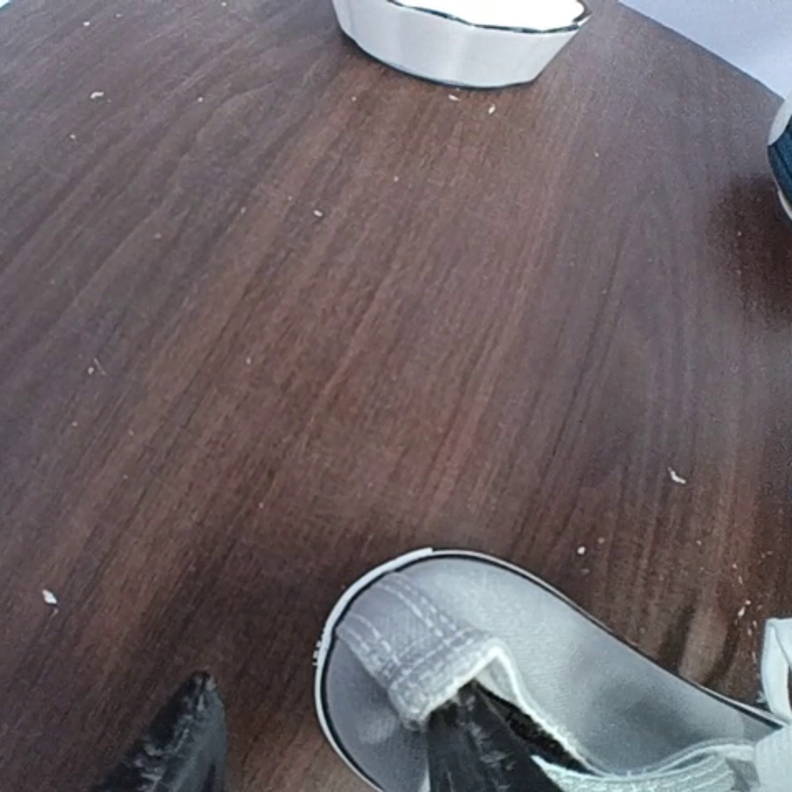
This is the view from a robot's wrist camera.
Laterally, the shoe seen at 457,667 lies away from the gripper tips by 20 mm right.
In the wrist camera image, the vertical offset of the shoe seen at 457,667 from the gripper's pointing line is 20 mm up.
